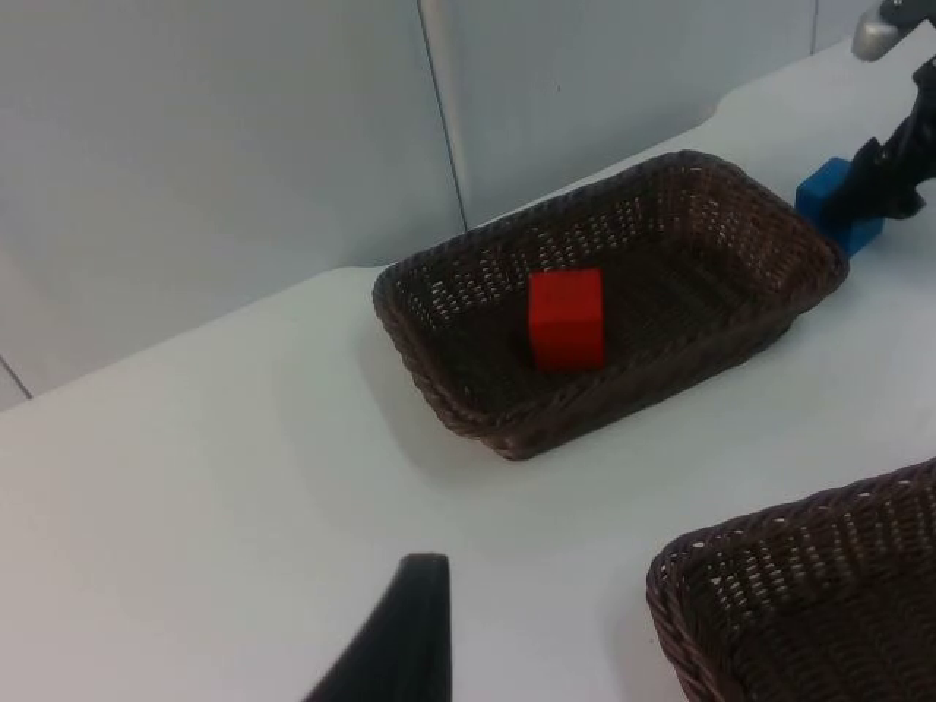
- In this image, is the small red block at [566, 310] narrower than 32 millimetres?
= no
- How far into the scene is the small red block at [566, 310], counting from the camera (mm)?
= 599
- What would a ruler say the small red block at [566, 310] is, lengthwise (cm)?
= 7.0
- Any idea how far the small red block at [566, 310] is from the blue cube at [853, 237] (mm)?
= 246
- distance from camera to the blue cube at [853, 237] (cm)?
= 68.2
